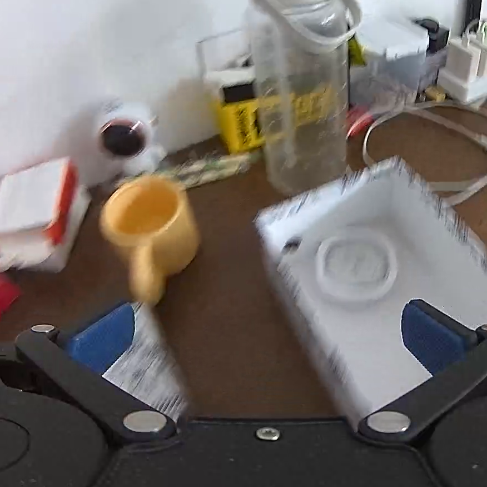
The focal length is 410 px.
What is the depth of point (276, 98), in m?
0.424
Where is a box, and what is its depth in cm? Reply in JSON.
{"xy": [363, 245], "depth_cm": 40.4}
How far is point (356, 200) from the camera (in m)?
0.390
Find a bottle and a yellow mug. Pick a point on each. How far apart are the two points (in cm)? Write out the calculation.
Bottle: at (298, 29), depth ≈ 33.9 cm
Yellow mug: at (147, 217), depth ≈ 44.7 cm
Offset in the image plane ≈ 23.3 cm
Depth offset = 44.7 - 33.9 = 10.8 cm
Total distance = √(offset in the image plane² + depth offset²) = √(23.3² + 10.8²) = 25.7 cm
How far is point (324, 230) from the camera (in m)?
0.401
